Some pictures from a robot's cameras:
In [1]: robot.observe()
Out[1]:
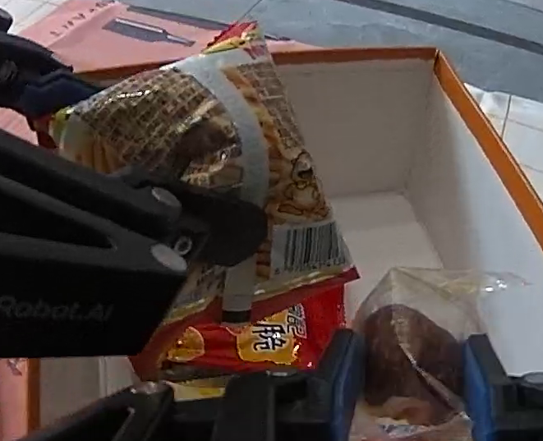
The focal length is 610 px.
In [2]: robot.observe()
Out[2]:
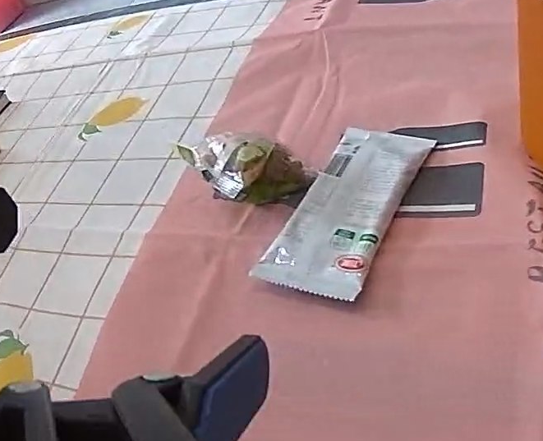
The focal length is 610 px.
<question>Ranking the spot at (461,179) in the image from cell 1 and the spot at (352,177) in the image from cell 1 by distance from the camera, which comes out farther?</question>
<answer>the spot at (352,177) in the image from cell 1</answer>
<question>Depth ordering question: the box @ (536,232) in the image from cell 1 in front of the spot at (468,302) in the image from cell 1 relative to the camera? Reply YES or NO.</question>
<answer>NO</answer>
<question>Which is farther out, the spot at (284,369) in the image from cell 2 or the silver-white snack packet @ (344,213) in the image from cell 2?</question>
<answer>the silver-white snack packet @ (344,213) in the image from cell 2</answer>
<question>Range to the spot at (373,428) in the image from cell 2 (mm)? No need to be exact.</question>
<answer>about 268 millimeters</answer>
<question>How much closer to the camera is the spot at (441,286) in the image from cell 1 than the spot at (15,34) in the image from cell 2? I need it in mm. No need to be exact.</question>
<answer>1883 millimeters</answer>
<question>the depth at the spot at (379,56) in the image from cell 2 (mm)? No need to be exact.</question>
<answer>about 476 millimeters</answer>
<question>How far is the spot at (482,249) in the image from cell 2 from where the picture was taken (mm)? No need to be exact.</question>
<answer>about 316 millimeters</answer>
